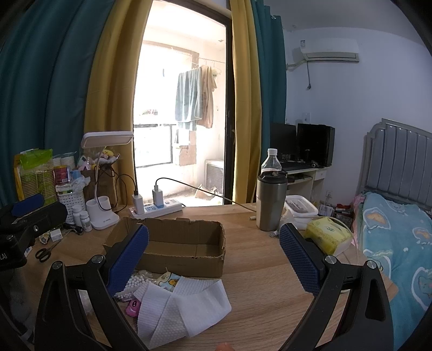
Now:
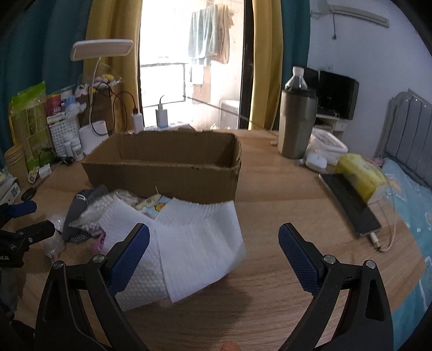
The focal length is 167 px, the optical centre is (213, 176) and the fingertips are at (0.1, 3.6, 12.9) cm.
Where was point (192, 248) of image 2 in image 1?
[199, 307]
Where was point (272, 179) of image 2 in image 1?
[250, 253]
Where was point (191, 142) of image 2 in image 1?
[186, 229]
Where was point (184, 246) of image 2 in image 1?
[193, 307]
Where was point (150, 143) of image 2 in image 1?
[153, 228]
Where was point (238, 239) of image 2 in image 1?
[226, 301]
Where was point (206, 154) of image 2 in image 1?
[198, 237]
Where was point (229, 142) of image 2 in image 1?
[215, 228]
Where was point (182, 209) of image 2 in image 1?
[188, 284]
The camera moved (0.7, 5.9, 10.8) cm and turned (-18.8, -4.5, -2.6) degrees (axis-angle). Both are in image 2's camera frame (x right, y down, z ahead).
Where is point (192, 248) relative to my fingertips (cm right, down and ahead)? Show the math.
Same point in image 1: (199, 307)
Lens distortion: too large to triangulate
Estimated depth ≈ 13.8 cm
Right of the camera ≈ -1.8 cm
Down from the camera ≈ 6.4 cm
Offset = (right, down, depth) - fingertips = (-1.8, 6.4, 13.8) - (0.1, 3.6, 12.9) = (-1.9, 2.8, 0.9) cm
Between the fingers? no
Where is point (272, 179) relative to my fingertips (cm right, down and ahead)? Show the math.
Same point in image 1: (250, 253)
Lens distortion: too large to triangulate
Estimated depth ≈ 29.9 cm
Right of the camera ≈ 11.1 cm
Down from the camera ≈ 0.6 cm
Offset = (right, down, depth) - fingertips = (11.1, 0.6, 29.9) - (0.1, 3.6, 12.9) = (11.0, -3.0, 17.0) cm
Between the fingers? no
